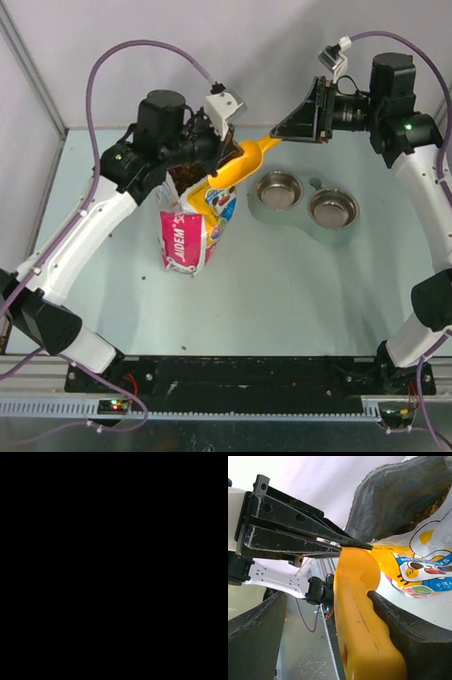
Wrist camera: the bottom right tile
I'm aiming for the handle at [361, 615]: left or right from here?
right

